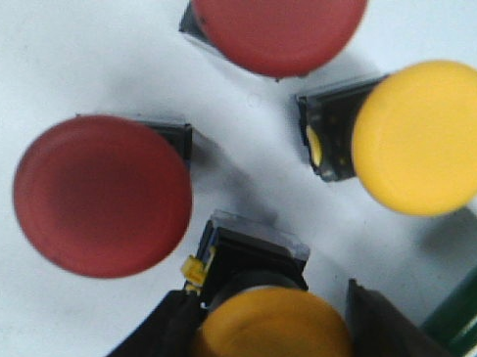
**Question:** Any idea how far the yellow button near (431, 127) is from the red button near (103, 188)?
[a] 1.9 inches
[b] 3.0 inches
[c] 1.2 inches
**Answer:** b

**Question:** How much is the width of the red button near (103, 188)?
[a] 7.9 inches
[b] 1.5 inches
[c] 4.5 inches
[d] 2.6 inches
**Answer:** b

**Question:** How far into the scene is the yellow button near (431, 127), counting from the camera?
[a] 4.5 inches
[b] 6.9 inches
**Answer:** a

